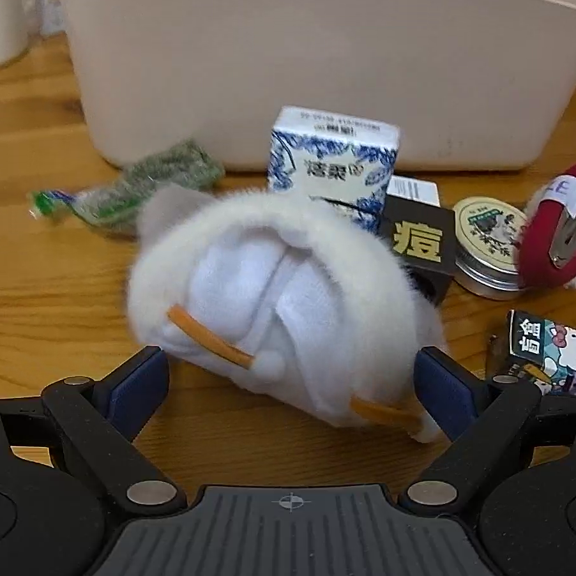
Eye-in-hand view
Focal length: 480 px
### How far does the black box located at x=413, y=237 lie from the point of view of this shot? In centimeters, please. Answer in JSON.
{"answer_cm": 18.7}

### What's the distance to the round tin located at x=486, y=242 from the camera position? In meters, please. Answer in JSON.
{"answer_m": 0.205}

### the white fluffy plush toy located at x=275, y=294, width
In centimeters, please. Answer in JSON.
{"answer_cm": 6.4}

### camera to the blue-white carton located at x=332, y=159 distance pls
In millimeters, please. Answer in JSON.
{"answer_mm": 177}

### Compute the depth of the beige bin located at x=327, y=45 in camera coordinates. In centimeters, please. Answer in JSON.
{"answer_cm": 19.0}

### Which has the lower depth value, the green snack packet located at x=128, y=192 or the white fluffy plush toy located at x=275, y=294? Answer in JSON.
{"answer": "white fluffy plush toy"}

